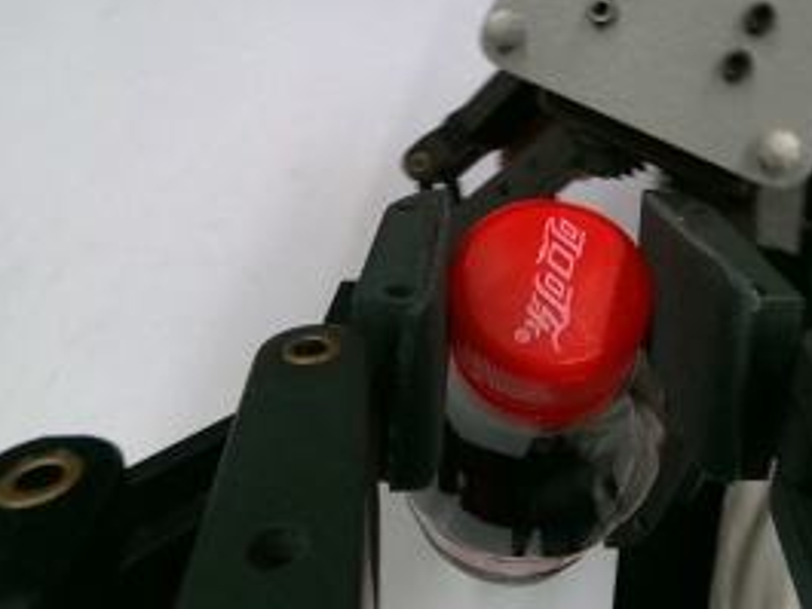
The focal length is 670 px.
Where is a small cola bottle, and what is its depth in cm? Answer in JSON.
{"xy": [546, 472], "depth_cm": 11.7}
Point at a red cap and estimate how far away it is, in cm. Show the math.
Pixel: (550, 289)
Opposite edges: (551, 203), (551, 426)
Span in pixels = 426 − 203 = 223 px
Physical span ≈ 3.4 cm
Distance = focal length × physical span / span in pixels = 670 × 3.4 / 223 = 10.2 cm
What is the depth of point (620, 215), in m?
0.348
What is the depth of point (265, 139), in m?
0.356
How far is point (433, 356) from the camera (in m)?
0.083
